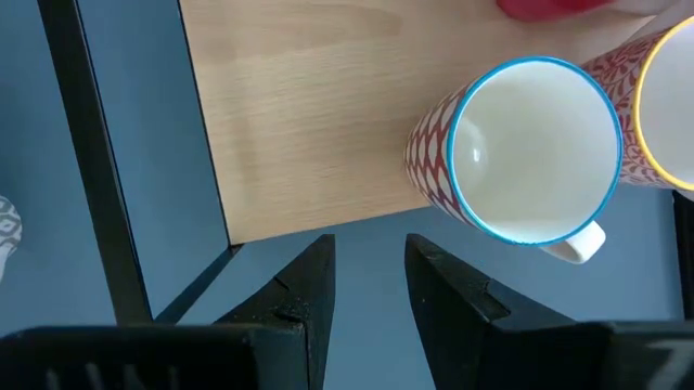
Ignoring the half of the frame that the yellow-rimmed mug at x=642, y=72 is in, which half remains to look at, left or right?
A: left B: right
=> A
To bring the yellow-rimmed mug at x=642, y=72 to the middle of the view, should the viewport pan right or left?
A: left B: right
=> B
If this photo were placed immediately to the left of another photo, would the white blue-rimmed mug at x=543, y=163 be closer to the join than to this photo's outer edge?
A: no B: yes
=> B
